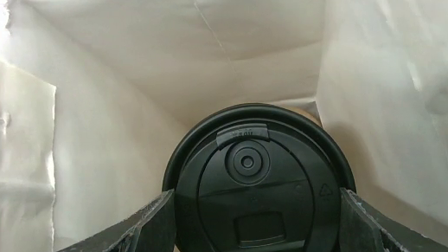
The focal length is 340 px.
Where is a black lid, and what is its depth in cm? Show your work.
Position in the image: (256, 175)
Edges: (164, 177), (339, 218)
Span in pixels = √((339 − 164)² + (218 − 177)²) = 180 px
Actual span ≈ 7.8 cm
Distance from the camera = focal length × actual span / span in pixels = 340 × 7.8 / 180 = 14.7 cm
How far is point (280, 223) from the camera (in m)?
0.15
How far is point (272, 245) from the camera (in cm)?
14.4
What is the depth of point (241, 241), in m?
0.14
